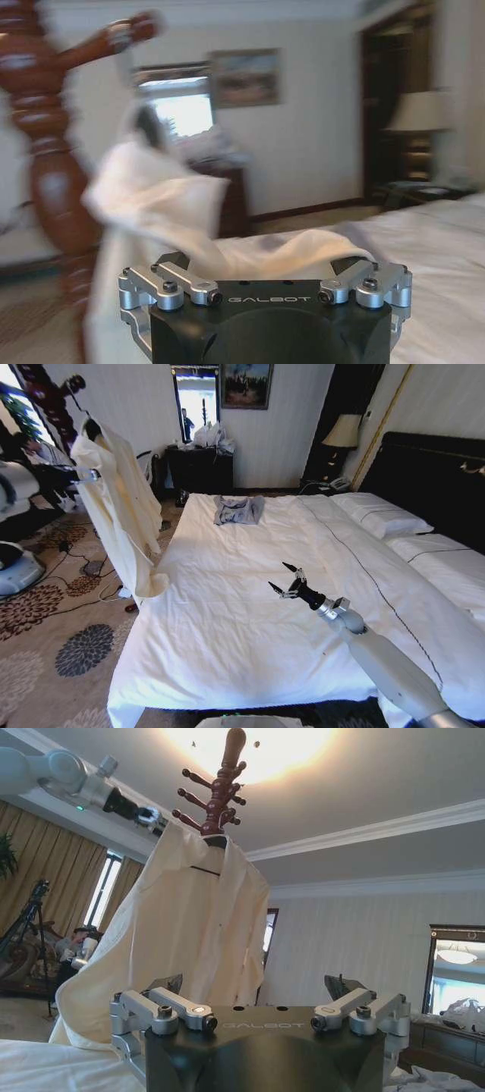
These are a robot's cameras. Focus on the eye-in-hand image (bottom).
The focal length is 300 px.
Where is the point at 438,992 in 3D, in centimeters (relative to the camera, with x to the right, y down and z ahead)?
(192.4, 77.3, 282.7)

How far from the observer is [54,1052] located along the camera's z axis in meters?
0.571

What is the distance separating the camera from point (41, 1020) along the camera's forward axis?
2.660 metres

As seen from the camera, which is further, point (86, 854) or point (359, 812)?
point (86, 854)

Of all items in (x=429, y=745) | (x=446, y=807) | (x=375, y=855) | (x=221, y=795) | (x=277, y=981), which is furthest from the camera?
(x=277, y=981)

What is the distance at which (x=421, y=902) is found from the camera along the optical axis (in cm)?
324.8

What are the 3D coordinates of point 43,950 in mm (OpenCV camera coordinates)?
(-1901, 369, 2866)

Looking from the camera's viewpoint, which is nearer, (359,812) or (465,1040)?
(465,1040)

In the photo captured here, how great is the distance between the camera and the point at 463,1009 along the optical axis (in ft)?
8.080

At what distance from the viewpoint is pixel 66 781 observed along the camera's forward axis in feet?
2.100

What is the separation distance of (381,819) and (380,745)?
90.0 cm

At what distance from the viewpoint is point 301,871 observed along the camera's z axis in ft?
13.312

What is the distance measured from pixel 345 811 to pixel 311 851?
0.705 meters

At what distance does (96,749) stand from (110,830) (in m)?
1.490

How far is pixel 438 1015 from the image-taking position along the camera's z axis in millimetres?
2621

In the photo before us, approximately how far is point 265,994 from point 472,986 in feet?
8.236

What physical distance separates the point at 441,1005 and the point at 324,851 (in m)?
1.919

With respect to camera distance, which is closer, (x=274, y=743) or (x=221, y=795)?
(x=221, y=795)

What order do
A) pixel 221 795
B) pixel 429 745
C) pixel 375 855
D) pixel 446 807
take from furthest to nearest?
pixel 375 855 > pixel 446 807 > pixel 429 745 > pixel 221 795

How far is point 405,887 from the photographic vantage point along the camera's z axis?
3424 mm

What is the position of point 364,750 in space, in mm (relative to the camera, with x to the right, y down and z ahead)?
(890, -1142, 2079)

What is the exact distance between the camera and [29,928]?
314.4 cm

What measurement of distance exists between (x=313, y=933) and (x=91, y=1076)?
3.895 meters
